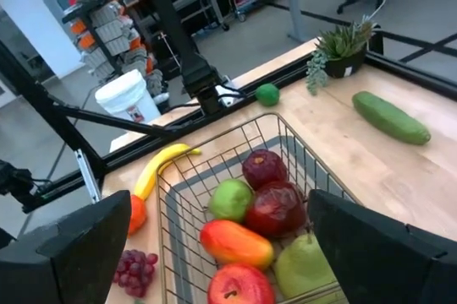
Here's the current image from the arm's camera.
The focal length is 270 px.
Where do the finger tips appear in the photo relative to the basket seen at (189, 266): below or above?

above

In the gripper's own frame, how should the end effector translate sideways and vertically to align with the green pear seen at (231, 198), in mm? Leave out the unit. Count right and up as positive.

(49, -158)

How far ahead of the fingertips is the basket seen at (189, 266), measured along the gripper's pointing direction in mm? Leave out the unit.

254

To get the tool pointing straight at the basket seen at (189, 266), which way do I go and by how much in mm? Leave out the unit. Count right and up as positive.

(-15, -271)

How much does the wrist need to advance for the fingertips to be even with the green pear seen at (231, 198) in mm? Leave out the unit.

275

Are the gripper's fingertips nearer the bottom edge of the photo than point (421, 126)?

yes

